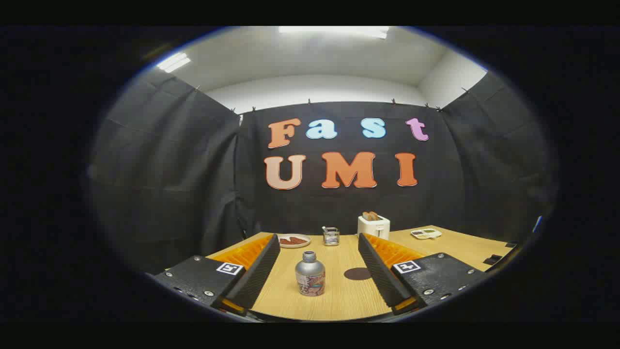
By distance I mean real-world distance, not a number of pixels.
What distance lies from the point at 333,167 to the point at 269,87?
4.802 feet

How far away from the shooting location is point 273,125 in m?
1.226

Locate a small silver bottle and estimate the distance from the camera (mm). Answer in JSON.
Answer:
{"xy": [310, 274], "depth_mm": 321}

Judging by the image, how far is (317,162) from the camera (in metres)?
1.121

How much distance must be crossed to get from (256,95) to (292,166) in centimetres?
125.5

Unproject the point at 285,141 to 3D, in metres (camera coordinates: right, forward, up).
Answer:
(-0.218, 1.188, 0.354)

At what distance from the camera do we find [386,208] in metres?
0.981

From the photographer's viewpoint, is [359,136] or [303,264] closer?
[303,264]

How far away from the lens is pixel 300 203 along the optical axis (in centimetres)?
110.2

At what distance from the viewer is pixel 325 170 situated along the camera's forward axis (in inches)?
43.42

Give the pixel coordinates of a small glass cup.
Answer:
[331, 236]

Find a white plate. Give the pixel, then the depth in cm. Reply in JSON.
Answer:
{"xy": [293, 240], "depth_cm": 88.4}

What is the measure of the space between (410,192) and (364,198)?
0.347 meters

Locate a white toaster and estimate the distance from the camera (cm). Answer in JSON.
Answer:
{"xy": [373, 226], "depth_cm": 68.4}

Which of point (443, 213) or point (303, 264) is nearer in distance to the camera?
point (303, 264)

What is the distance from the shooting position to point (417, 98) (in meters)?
1.396

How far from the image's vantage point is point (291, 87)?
1.542 meters

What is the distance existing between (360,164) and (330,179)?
24.7 cm

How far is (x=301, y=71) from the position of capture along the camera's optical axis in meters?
1.546

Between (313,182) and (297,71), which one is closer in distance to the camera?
(313,182)

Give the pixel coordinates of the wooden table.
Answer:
[339,300]

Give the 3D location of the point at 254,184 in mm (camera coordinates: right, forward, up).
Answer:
(-463, 1186, -35)

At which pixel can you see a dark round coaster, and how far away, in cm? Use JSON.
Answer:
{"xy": [357, 274], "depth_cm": 45.7}
